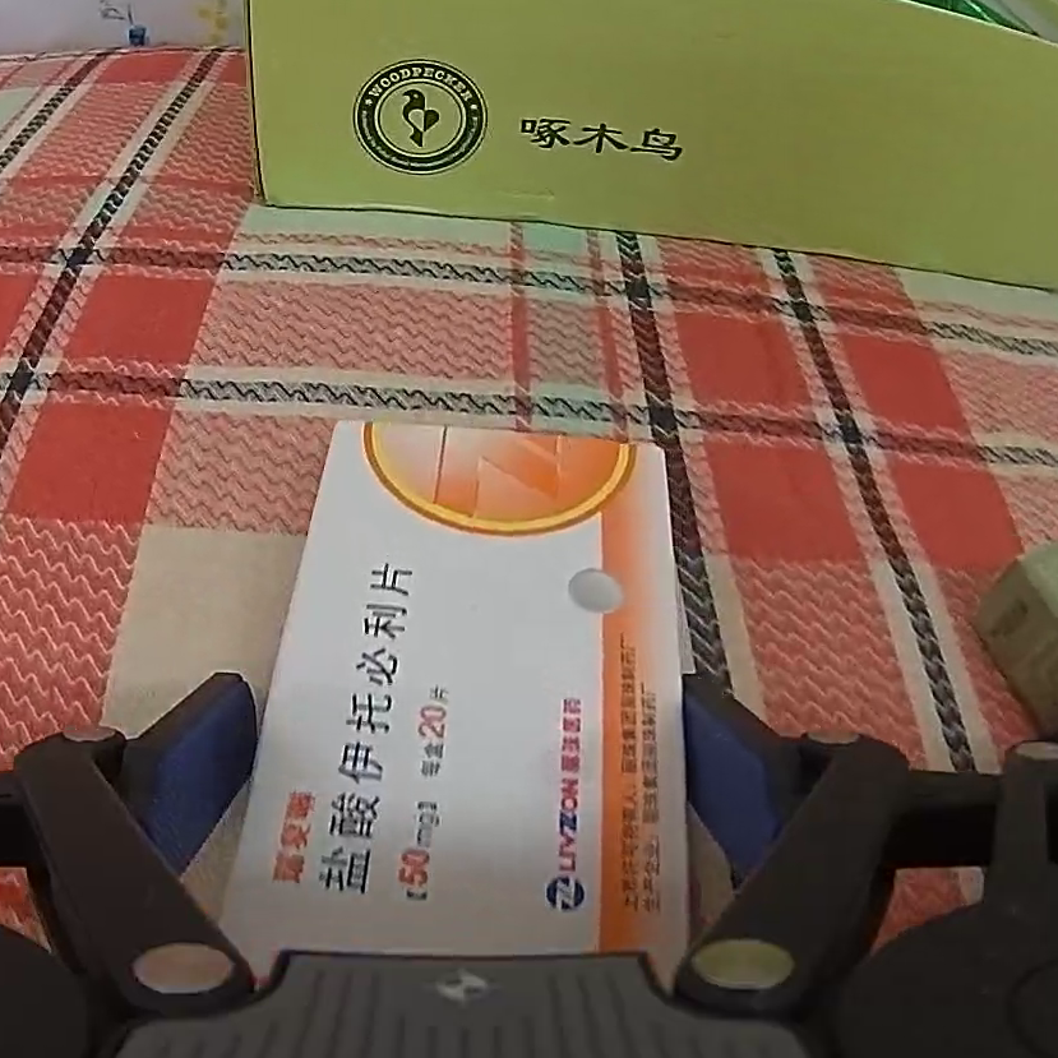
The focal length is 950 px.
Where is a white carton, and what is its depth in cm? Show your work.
Position in the image: (475, 683)
Edges: (265, 694), (680, 686)
Size in pixels = √((680 − 265)² + (694 − 686)²) = 415 px
Actual size ≈ 6.4 cm
Depth = focal length × actual size / size in pixels = 950 × 6.4 / 415 = 14.7 cm
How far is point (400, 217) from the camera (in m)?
0.27
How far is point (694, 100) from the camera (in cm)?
23.9
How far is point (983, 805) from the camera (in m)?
0.08
